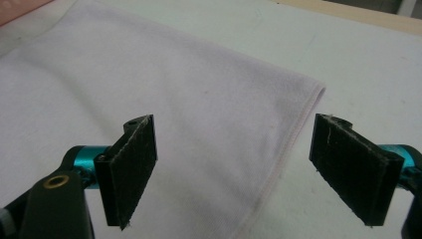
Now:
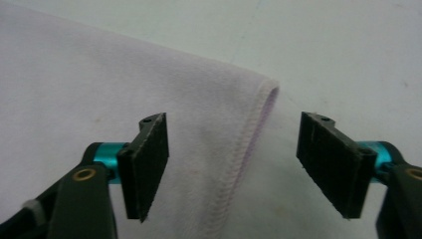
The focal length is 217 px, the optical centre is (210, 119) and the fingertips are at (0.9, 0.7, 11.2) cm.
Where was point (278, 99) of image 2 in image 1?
[322, 97]
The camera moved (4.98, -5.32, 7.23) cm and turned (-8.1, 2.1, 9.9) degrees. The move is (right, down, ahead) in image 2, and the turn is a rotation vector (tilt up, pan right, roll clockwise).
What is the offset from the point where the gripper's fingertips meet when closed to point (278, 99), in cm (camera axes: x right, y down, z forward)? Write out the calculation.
Match in image 1: (322, 97)
Lens distortion: small
Without the rotation = (322, 97) rotated by (8.1, -2.1, -9.9) degrees = (307, 47)
Disparity in y = 47 - 99 = -52 px
Pixels from centre = 47 - 119 = -72 px
Depth = (focal length * move down - pixels from centre * move ahead) / disparity = (217 * (-5.32) - (-72) * 7.23) / (-52) = (-1154.44 - (-520.56)) / (-52) = -633.88 / (-52) = 12.2 cm
Right of the camera = (x - centre x) * depth / focal length = (278 - 210) * 12.2 / 217 = 3.8 cm
Down from the camera = (y - centre y) * depth / focal length = (99 - 119) * 12.2 / 217 = -1.1 cm
From the fingertips = (right, down, depth) - fingertips = (3.8, -1.1, 12.2) - (0.9, 0.7, 11.2) = (2.9, -1.8, 1.0) cm
Between the fingers? maybe
